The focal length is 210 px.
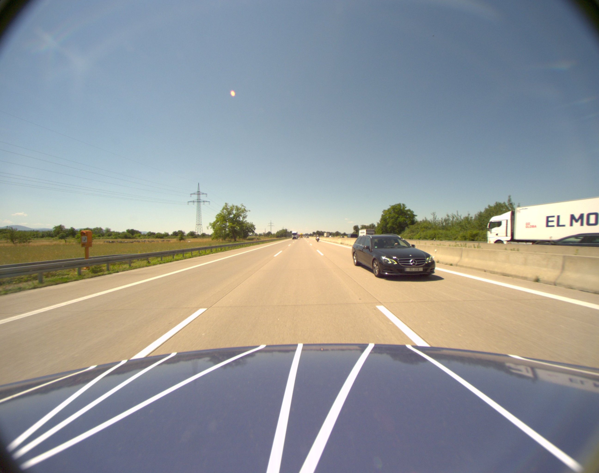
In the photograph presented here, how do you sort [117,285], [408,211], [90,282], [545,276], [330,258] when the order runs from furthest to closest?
[408,211], [330,258], [90,282], [117,285], [545,276]

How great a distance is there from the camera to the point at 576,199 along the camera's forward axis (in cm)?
1434

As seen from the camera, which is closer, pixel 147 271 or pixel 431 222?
pixel 147 271

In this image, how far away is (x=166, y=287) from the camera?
7440 millimetres

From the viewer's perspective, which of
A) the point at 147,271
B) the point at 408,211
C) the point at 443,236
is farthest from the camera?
the point at 408,211

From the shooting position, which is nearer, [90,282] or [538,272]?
[538,272]

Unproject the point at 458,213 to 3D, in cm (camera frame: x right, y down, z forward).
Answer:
(3463, -551, 4615)

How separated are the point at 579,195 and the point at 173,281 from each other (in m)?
25.4

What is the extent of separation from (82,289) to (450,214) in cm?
7044

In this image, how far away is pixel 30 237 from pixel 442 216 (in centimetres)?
10254

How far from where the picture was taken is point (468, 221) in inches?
1726

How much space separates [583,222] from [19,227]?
8921 centimetres

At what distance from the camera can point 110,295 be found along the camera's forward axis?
256 inches

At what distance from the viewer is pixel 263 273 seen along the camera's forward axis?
31.3 feet

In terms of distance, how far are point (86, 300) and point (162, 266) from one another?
7.39m

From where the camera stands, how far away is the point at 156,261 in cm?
1480

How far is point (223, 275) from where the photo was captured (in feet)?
30.9

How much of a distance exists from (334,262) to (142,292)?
30.0 feet

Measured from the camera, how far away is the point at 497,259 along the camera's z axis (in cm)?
746

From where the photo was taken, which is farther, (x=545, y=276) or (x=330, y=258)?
(x=330, y=258)

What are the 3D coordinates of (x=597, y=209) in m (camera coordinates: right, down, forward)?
(19.22, -1.87, 13.61)

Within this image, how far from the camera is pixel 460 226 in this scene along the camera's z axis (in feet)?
148

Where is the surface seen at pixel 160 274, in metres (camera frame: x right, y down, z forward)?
(-6.67, 1.71, 10.03)
